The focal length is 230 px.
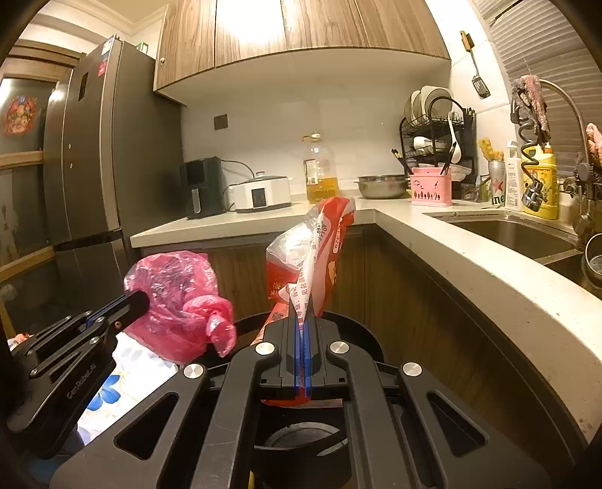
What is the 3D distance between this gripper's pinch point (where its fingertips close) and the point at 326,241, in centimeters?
4.3

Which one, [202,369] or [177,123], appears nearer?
[202,369]

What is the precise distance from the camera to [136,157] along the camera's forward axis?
814mm

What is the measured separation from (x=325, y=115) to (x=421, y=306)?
1130mm

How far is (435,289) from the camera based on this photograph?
1.200ft

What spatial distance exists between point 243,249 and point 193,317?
0.655 m

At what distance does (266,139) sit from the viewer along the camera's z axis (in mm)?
1208

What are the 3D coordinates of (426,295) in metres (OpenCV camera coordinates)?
(0.252, 0.098, 0.407)

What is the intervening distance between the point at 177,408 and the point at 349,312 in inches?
32.95

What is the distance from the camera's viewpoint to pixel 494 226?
21.52 inches

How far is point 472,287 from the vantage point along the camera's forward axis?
0.211 m

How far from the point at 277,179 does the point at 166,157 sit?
668 mm

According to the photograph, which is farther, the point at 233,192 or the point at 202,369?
the point at 233,192

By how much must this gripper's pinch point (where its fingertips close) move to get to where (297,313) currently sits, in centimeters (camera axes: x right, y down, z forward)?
(-0.2, -0.4, -2.0)

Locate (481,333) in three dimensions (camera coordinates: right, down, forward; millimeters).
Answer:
(235, 113, 217)

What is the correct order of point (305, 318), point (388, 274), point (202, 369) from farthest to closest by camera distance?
point (388, 274)
point (305, 318)
point (202, 369)

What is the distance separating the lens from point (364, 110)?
112.8 centimetres

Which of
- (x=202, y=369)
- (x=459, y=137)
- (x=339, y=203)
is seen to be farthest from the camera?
(x=459, y=137)

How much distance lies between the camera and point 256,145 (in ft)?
4.001

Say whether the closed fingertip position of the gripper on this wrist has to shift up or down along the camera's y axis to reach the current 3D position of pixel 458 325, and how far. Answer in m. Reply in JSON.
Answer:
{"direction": "down", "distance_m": 0.084}

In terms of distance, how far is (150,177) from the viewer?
94.0 cm

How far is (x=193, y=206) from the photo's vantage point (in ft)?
3.374

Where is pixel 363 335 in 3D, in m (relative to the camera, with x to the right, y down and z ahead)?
(0.080, 0.112, 0.269)

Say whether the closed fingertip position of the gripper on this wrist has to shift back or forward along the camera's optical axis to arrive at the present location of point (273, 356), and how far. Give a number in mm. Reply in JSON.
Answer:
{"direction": "back", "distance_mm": 51}

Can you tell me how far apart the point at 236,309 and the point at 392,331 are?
1.893ft

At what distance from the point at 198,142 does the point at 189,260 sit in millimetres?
1322

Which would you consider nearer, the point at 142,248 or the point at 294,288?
the point at 294,288
